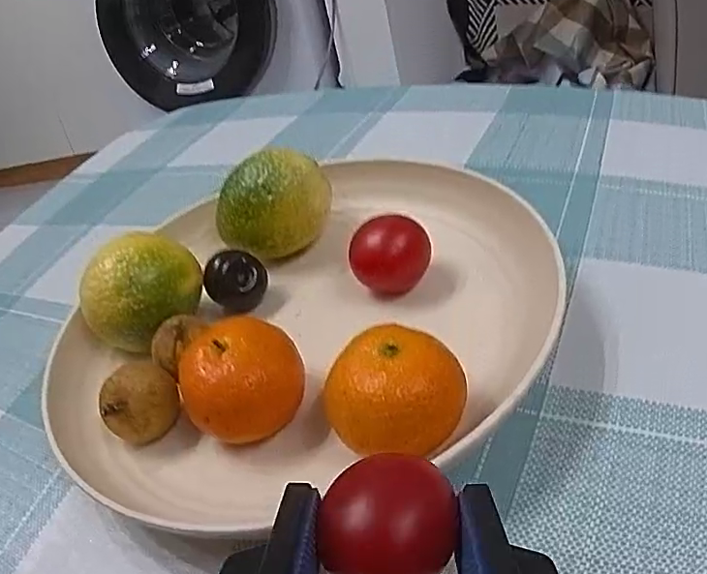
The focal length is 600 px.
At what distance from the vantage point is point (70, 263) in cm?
31.7

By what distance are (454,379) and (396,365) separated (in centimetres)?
1.6

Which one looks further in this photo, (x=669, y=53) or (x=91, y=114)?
(x=91, y=114)

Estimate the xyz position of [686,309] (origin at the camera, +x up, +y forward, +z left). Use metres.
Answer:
(-0.005, 0.186, -0.117)

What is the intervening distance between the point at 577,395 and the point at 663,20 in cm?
81.8

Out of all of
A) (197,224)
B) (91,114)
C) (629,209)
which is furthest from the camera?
(91,114)

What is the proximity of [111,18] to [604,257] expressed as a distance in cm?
117.8

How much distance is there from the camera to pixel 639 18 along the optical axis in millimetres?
1175

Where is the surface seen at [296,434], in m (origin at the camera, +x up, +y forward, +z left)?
(-0.044, 0.175, 0.017)

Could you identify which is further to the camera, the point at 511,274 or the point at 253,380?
the point at 511,274

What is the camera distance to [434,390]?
0.474 feet

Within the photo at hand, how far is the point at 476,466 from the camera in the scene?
0.512 ft

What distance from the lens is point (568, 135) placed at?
31.0 centimetres

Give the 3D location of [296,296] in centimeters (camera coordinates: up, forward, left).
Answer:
(-0.4, 23.2, 2.2)

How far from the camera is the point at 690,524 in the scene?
126 millimetres

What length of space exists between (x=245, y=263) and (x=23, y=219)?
0.913 feet

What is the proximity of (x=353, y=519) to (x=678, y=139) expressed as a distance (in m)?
0.290

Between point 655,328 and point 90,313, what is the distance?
201 millimetres

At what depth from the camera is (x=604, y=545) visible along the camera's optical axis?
0.129 metres

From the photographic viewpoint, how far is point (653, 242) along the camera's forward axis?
0.220 meters

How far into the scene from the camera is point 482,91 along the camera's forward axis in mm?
386

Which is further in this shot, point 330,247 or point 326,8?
point 326,8

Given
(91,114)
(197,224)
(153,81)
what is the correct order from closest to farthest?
1. (197,224)
2. (153,81)
3. (91,114)
